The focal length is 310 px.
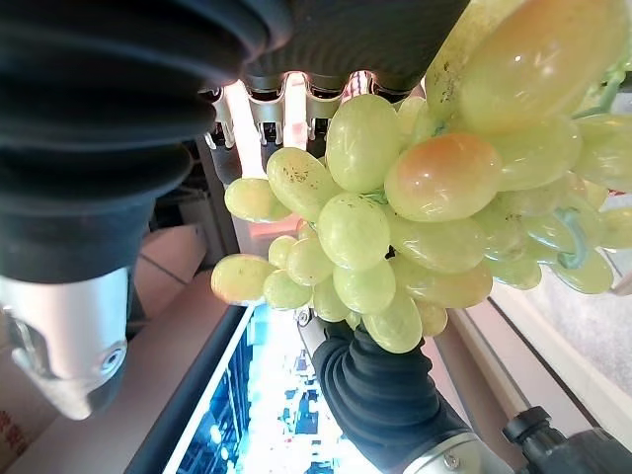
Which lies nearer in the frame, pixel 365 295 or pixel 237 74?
pixel 237 74

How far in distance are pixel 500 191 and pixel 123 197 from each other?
3.61 inches

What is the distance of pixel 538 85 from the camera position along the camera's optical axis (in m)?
0.063

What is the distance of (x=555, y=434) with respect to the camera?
0.190 metres

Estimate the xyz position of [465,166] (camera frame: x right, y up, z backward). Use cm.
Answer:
(3.9, 2.0, -7.3)

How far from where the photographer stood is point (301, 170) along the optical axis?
0.353 feet

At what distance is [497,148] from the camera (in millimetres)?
79

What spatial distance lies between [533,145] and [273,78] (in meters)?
0.069

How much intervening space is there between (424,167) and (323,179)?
0.035 m

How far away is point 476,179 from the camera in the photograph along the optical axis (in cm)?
7.3

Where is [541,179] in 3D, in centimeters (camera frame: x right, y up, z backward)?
(6.2, 1.9, -8.0)

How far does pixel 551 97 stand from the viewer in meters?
0.064

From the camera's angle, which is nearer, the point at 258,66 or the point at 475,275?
the point at 258,66

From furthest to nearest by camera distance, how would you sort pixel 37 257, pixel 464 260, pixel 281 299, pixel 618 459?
pixel 618 459 → pixel 281 299 → pixel 464 260 → pixel 37 257

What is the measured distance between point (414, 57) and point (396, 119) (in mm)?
15

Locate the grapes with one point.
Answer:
(395,216)

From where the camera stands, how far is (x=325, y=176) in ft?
0.339

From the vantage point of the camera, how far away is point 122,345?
6.9 cm
